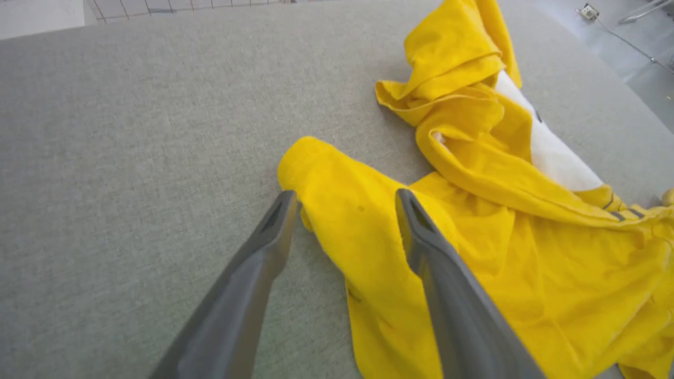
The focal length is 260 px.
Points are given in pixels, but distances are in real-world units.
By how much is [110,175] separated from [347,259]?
0.449 feet

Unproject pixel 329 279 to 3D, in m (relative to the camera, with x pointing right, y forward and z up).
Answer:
(-0.003, 0.143, -0.055)

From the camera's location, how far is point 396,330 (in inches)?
4.78

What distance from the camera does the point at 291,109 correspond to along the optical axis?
19.3cm

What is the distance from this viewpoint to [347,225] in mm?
132

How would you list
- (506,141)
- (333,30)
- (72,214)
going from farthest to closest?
(333,30), (506,141), (72,214)

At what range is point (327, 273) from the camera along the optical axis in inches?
5.65

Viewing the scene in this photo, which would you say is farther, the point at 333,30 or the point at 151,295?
the point at 333,30

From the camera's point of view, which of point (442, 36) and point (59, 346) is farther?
point (442, 36)

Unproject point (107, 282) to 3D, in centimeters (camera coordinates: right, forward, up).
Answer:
(-10.6, 11.6, -4.8)

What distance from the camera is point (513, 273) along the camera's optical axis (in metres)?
0.157

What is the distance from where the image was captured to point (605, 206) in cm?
17.6

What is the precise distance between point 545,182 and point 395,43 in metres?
0.200

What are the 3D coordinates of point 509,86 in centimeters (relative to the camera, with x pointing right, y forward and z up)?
(13.1, 19.0, 7.1)

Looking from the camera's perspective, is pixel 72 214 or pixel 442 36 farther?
pixel 442 36

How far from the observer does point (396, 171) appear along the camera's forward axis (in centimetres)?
18.8

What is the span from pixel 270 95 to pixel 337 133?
59 mm

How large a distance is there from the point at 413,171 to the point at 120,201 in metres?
0.183

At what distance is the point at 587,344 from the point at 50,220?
0.966ft

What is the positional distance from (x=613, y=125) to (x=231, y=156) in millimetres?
495

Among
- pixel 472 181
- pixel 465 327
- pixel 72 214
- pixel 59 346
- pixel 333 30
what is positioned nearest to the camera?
pixel 465 327

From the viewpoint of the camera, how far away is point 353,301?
136 millimetres

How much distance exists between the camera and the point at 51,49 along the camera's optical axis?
17.4 cm
